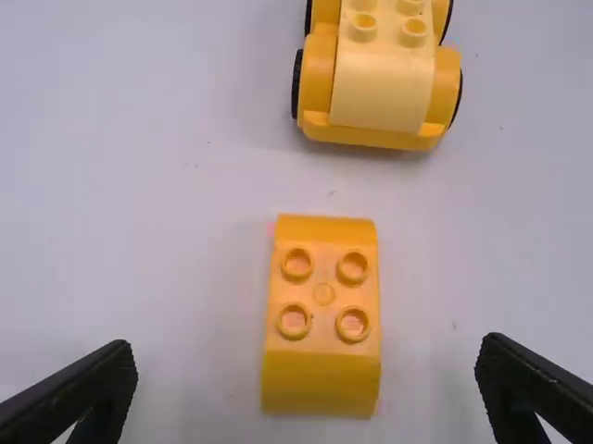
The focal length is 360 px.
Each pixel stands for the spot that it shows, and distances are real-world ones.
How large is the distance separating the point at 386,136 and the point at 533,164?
2.67 inches

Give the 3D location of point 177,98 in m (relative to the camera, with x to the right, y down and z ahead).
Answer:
(-0.055, -0.055, 0.156)

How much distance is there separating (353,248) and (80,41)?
165 mm

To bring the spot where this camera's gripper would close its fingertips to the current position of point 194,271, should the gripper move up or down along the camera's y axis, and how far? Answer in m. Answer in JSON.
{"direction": "up", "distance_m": 0.019}

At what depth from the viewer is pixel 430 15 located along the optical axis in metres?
0.13

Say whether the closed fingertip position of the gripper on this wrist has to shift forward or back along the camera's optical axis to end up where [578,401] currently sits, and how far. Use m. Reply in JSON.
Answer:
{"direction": "back", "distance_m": 0.034}

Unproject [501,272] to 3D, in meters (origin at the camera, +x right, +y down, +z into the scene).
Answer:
(0.070, 0.017, 0.128)

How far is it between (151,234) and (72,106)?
73 mm

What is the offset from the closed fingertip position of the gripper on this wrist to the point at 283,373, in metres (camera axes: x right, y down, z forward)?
(-0.006, 0.005, 0.001)

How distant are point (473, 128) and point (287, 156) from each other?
81 millimetres

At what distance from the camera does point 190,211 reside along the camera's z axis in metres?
0.13

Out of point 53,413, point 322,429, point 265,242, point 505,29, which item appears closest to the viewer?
point 53,413

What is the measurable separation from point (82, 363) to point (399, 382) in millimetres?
87

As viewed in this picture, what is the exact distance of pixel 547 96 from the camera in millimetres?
163

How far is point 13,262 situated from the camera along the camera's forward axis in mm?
124

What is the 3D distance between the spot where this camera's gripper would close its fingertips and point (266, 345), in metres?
0.01

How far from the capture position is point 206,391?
0.358ft

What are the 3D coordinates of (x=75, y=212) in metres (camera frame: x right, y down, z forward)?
(-0.085, -0.005, 0.132)

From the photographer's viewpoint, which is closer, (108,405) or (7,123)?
(108,405)

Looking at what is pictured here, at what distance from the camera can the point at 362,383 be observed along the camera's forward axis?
0.10m

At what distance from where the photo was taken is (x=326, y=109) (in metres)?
0.13

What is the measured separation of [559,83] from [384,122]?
0.11 metres

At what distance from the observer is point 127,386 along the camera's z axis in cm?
9.1

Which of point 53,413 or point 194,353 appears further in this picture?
point 194,353

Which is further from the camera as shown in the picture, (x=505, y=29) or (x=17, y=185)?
(x=505, y=29)

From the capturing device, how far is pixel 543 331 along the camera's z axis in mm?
120

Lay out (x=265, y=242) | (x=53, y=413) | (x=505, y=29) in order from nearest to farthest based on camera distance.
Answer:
1. (x=53, y=413)
2. (x=265, y=242)
3. (x=505, y=29)
